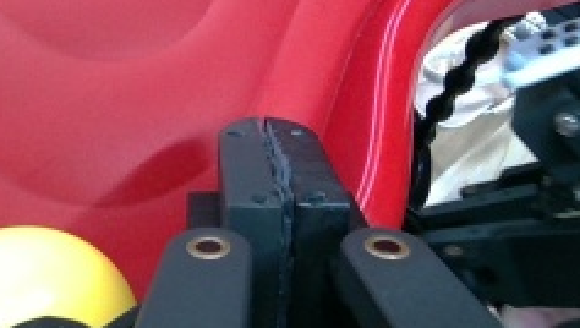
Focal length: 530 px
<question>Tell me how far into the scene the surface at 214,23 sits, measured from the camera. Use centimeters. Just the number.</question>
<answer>14.8</answer>
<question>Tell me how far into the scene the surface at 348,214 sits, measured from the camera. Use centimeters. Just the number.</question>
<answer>8.5</answer>
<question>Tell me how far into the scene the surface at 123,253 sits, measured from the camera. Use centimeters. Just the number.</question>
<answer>12.7</answer>
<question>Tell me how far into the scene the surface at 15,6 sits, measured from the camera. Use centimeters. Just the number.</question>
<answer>12.0</answer>
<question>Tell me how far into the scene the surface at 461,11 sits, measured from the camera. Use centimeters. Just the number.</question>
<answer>16.4</answer>
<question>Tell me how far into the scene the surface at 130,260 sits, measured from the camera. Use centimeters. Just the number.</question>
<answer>12.7</answer>
